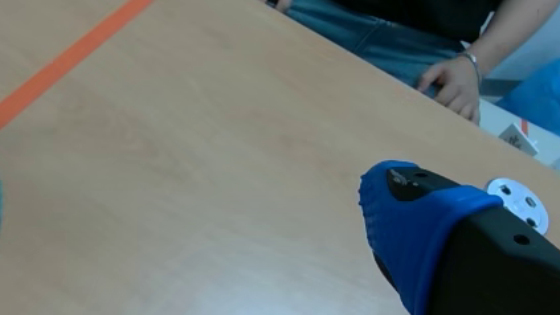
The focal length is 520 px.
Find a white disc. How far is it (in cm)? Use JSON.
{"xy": [520, 201], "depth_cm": 58.8}
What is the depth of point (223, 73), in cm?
56.2
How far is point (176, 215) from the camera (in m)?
0.44
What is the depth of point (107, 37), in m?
0.54
